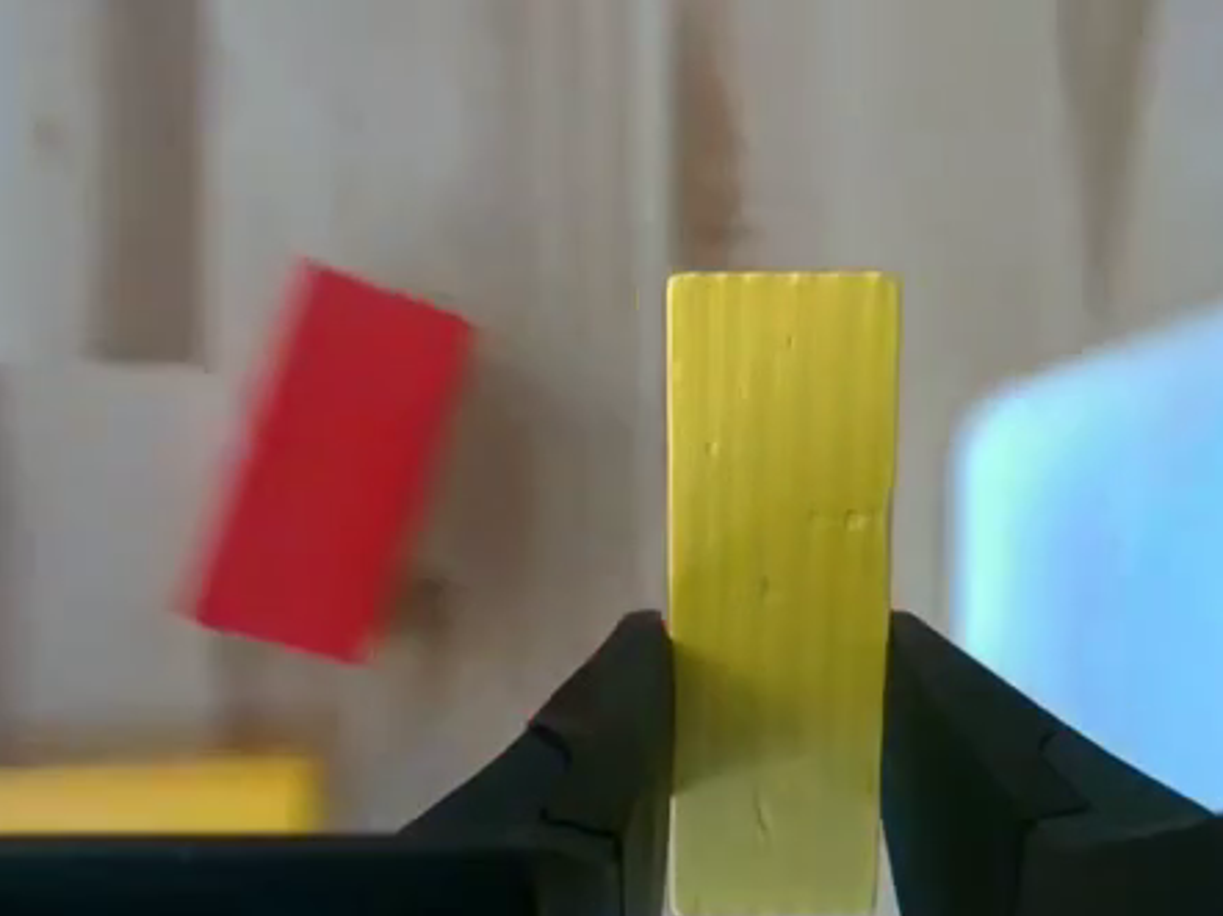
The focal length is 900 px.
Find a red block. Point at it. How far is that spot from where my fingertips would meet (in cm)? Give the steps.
Where the fingertips would meet: at (772, 663), depth ≈ 11.0 cm
Red block: at (316, 527), depth ≈ 14.6 cm
Forward = object depth - fingertip depth = 14.6 - 11.0 = 3.6 cm
Right of the fingertips ≈ -7.1 cm
Down from the fingertips ≈ -1.6 cm
Distance = √(forward² + right² + down²) = √(3.6² + (-7.1)² + (-1.6)²) = 8.1 cm
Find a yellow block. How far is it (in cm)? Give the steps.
Pixel: (784, 336)
Edges: (783, 275), (783, 914)
Span in pixels = 914 - 275 = 639 px
True span ≈ 6.7 cm
Distance from the camera = focal length × true span / span in pixels = 900 × 6.7 / 639 = 9.4 cm
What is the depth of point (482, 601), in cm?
18.3
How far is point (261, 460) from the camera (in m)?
0.14
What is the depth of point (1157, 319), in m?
0.23
